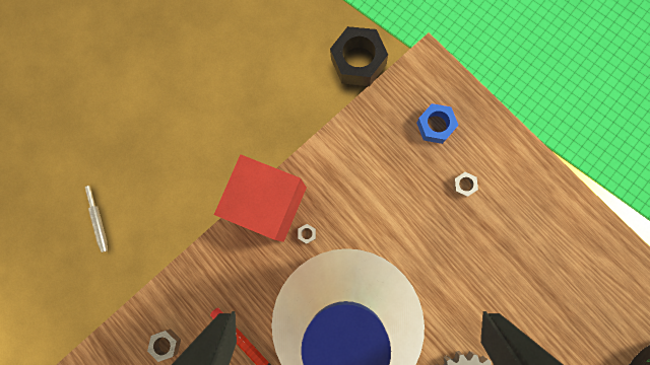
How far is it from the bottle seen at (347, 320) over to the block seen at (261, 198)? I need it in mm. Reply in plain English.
Measured point to point, the bottle seen at (347, 320) and the block seen at (261, 198) are 177mm apart.

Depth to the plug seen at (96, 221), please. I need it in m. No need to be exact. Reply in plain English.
From the lens, the plug seen at (96, 221) is about 0.37m away.

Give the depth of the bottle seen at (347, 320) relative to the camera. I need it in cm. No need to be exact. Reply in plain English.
Seen from the camera, the bottle seen at (347, 320) lies at a depth of 16cm.

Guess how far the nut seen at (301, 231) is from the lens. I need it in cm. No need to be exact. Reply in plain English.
From the viewpoint of this photo, the nut seen at (301, 231) is 36cm away.

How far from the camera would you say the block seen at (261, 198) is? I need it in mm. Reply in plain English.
From the lens, the block seen at (261, 198) is about 328mm away.

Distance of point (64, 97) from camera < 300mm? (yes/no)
no

